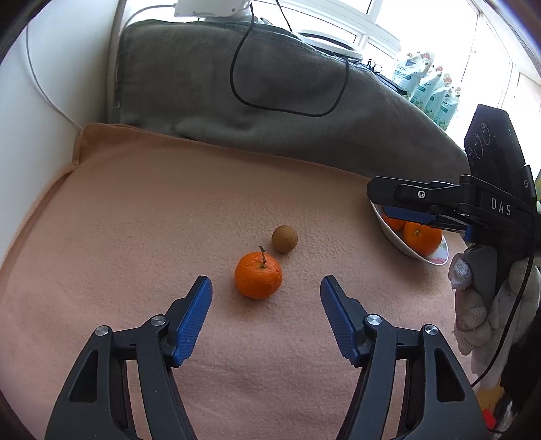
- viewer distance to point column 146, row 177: 21.6 cm
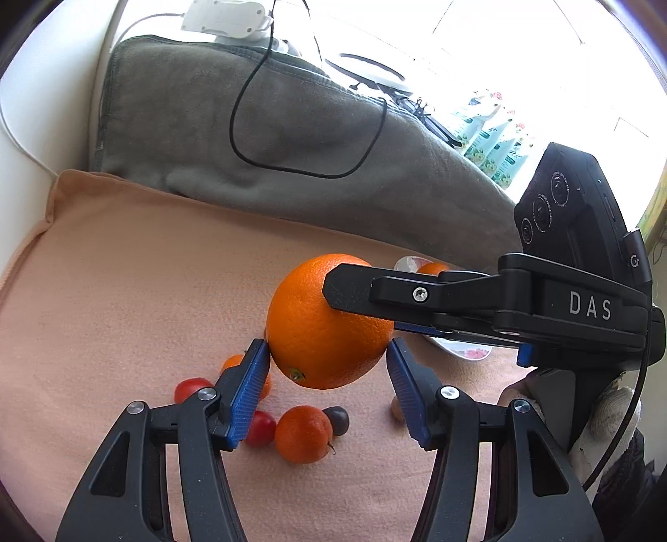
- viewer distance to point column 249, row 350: 10.6 cm
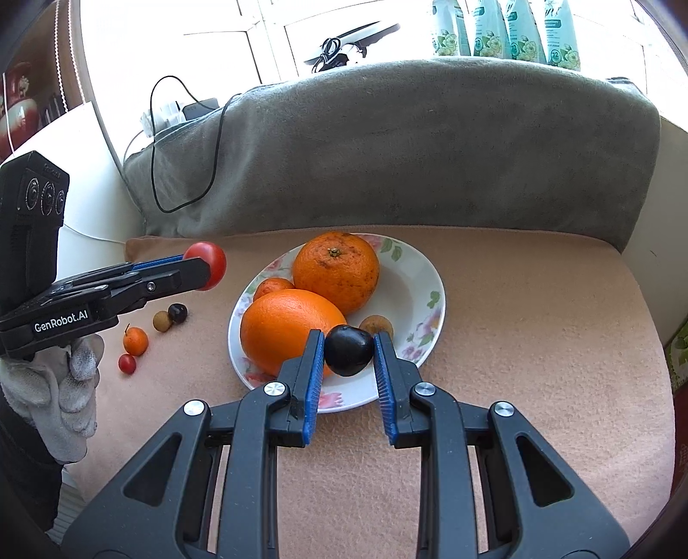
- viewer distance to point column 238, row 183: 28.5 cm
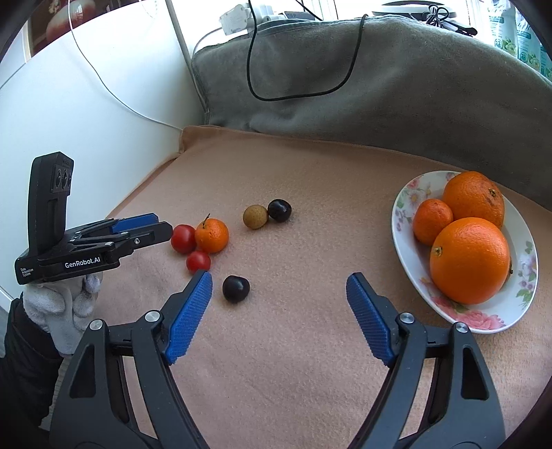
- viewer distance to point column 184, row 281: 19.9 cm
